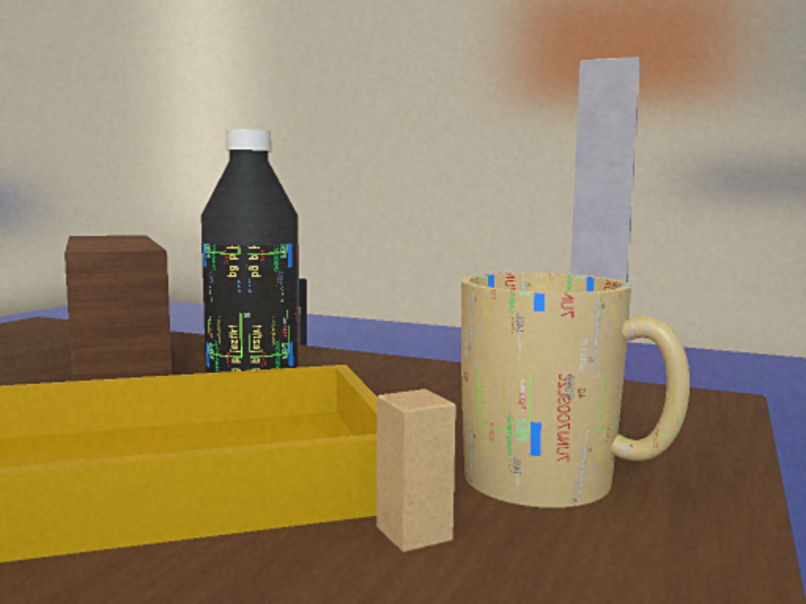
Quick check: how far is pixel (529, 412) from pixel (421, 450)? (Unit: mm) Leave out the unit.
66
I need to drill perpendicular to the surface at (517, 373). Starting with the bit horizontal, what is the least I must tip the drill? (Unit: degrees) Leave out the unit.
2
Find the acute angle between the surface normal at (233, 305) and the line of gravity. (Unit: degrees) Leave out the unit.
90
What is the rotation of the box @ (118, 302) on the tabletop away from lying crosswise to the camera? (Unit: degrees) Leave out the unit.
67
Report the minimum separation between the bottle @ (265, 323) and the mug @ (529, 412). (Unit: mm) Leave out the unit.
151
